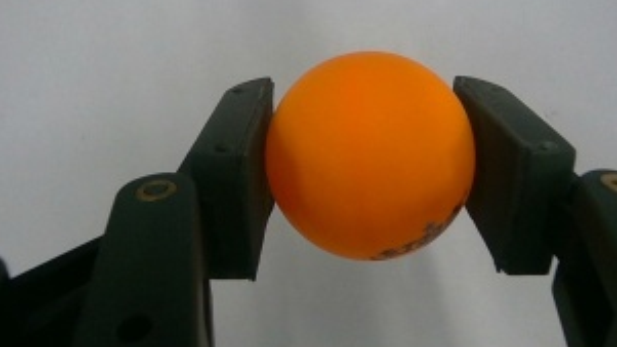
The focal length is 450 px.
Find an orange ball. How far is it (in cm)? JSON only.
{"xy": [372, 157], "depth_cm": 8.0}
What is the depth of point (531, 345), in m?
0.152
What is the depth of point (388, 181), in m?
0.080
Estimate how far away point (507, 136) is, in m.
0.081
